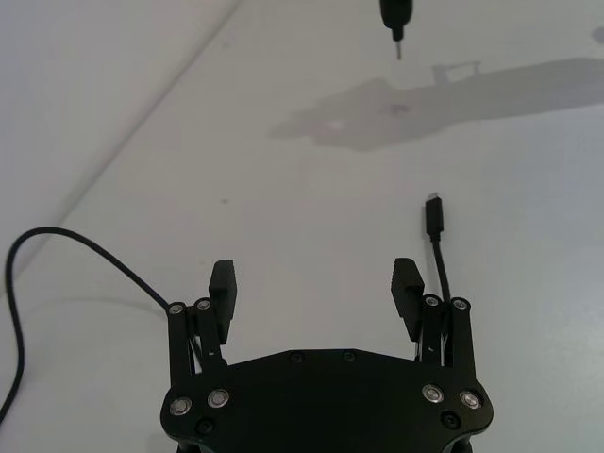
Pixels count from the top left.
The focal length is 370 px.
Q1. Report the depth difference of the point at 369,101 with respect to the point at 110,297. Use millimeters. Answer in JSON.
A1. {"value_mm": 74}

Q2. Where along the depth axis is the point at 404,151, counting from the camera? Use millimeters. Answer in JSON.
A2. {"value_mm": 309}

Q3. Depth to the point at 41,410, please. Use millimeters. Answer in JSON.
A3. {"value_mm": 246}

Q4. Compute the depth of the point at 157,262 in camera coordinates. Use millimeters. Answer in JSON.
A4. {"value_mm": 289}

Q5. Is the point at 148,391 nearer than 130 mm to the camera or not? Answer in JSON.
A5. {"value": false}

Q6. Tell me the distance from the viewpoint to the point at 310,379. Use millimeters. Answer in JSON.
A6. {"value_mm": 105}

